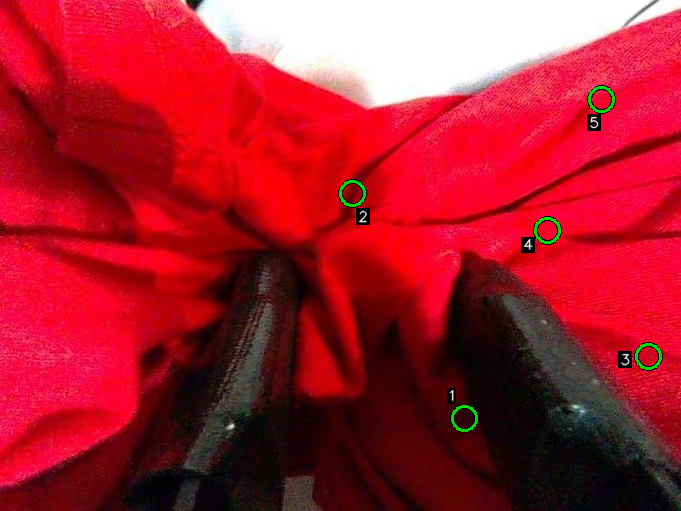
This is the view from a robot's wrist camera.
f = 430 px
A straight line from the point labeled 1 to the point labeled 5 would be 8 cm long.
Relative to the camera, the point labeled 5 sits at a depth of 10 cm.
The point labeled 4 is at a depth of 10 cm.
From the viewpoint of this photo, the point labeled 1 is 8 cm away.
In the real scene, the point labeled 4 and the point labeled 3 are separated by 3 cm, point to point.
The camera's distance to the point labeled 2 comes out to 9 cm.
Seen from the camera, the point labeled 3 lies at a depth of 8 cm.
